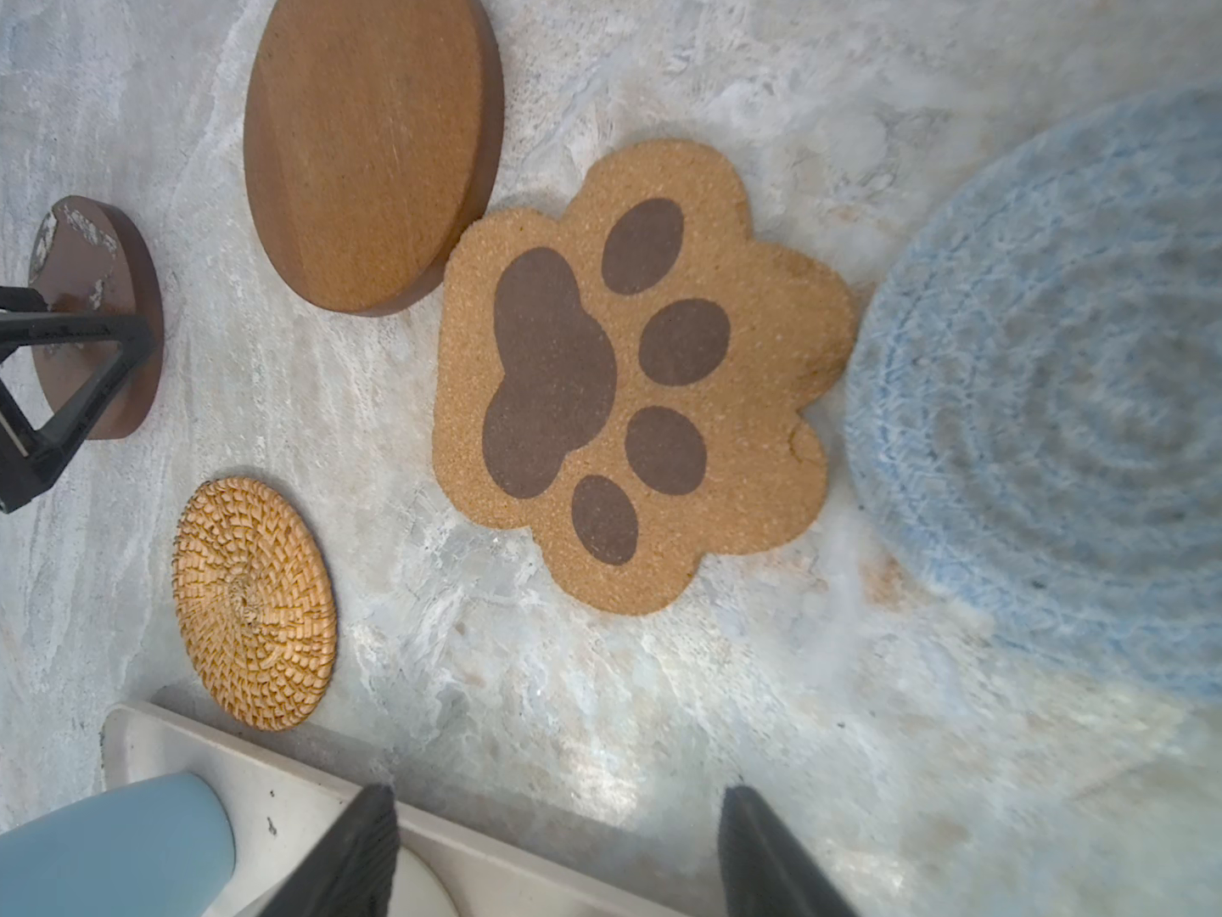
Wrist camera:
> Hey, how wide's the brown cork paw-shaped coaster at pixel (641, 337)?
1: 6.0 cm
2: 12.6 cm
3: 1.3 cm
4: 2.8 cm
2: 12.6 cm
> Does the marked brown disc at pixel (376, 82) or the blue-grey coaster at pixel (1135, 366) sit farther from the camera?
1: the blue-grey coaster
2: the marked brown disc
2: the marked brown disc
> Please report the distance between the lens and the brown cork paw-shaped coaster at pixel (641, 337).
1: 15.3 cm
2: 3.4 cm
3: 32.5 cm
4: 7.2 cm
1: 15.3 cm
